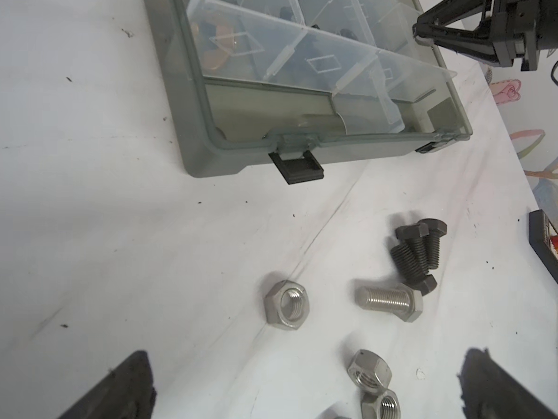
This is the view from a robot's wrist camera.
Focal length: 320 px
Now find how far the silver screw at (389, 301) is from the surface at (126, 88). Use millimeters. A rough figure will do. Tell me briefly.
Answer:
It comes to 210 millimeters.
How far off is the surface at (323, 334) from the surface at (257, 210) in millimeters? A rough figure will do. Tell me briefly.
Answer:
Looks like 86 millimeters.
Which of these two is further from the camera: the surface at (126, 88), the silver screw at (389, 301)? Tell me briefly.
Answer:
The silver screw at (389, 301), by depth.
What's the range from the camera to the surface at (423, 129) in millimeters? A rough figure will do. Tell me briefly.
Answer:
It's about 350 millimeters away.
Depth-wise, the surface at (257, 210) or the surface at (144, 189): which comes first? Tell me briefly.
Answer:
Pretty sure it's the surface at (144, 189).
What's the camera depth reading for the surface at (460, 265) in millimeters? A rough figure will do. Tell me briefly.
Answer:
Looks like 319 millimeters.
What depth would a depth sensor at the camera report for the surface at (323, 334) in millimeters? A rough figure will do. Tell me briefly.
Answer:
About 206 millimeters.
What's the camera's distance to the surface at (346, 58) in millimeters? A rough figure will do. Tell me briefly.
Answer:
That's 223 millimeters.
